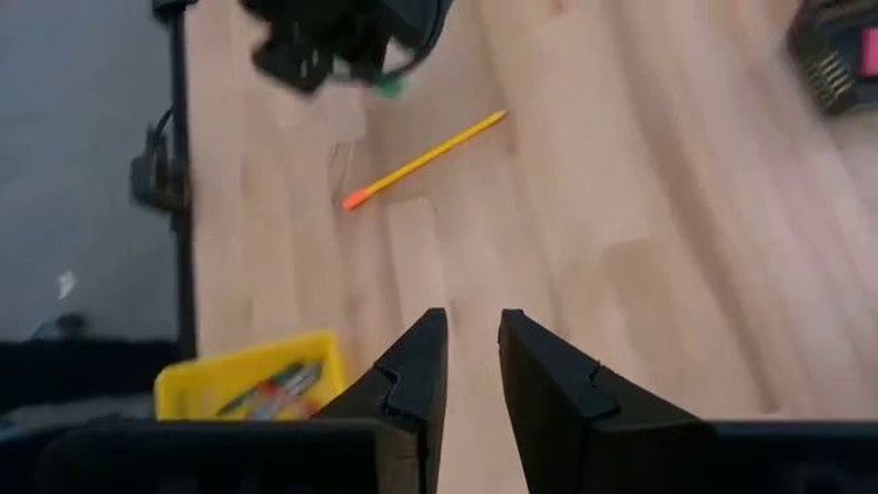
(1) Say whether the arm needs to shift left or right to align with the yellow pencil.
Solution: left
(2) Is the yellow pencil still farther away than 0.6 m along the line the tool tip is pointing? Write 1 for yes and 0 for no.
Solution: 0
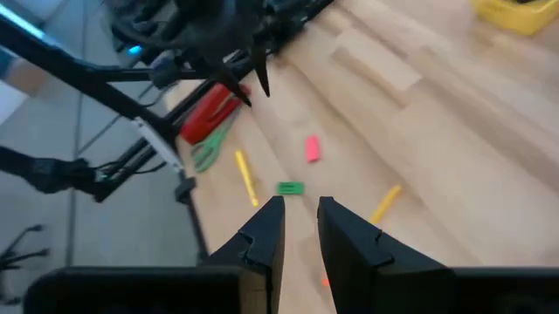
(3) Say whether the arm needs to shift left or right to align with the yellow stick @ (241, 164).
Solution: left
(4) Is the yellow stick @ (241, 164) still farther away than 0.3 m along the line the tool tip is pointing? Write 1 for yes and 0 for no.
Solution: 1
